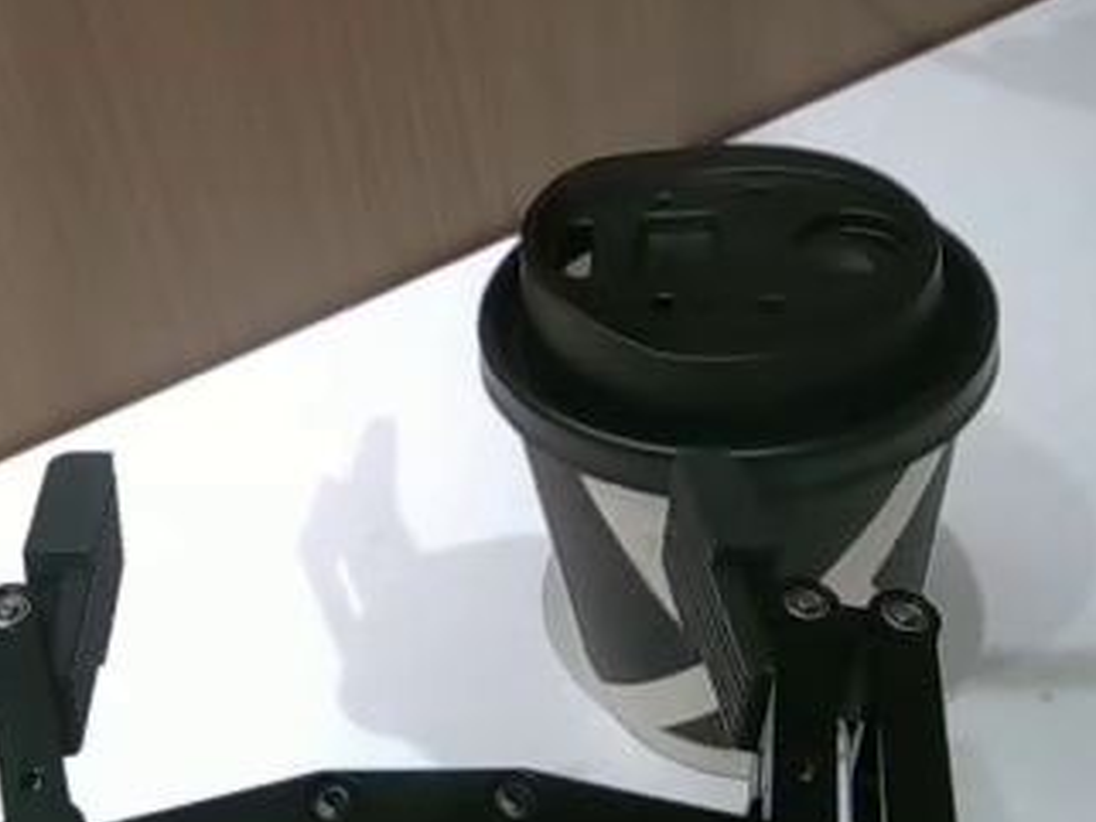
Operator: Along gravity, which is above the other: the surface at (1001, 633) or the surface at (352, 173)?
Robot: It's the surface at (352, 173).
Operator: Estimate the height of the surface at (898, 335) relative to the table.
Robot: It's 10.8 cm up.
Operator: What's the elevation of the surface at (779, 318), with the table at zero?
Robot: It's 11.2 cm up.
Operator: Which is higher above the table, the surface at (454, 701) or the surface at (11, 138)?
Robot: The surface at (11, 138) is higher.
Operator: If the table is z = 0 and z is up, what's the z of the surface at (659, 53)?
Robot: Its height is 4.9 cm.
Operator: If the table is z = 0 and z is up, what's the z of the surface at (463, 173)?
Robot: Its height is 3.5 cm.
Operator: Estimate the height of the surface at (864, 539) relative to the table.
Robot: It's 7.8 cm up.
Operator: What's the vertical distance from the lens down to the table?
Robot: It's 24.9 cm up.
